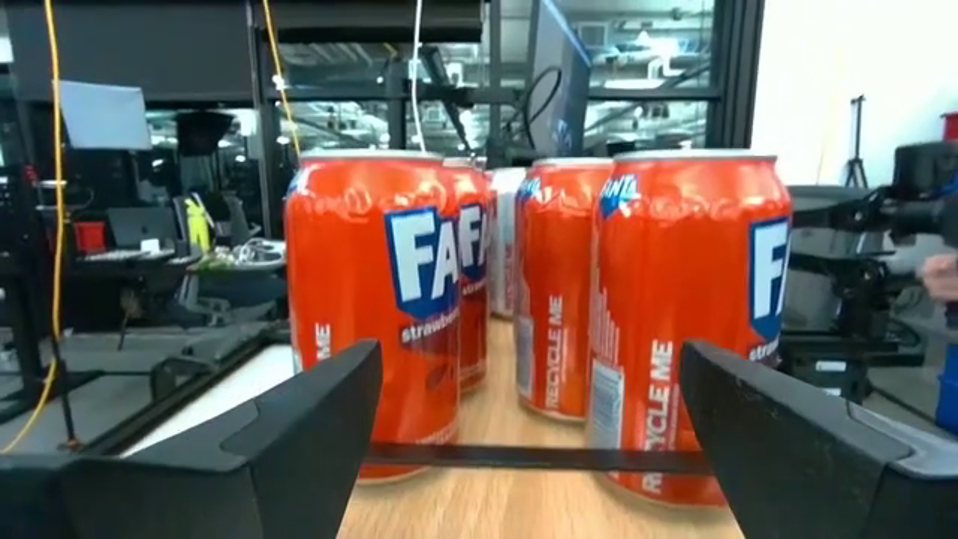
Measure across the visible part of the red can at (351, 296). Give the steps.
Physical span ≈ 6.1 cm
Edges: (289, 296), (457, 296)
Span in the image = 457 − 289 = 168 px
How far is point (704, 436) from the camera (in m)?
0.10
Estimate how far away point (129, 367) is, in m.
3.10
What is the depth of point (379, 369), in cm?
10.7
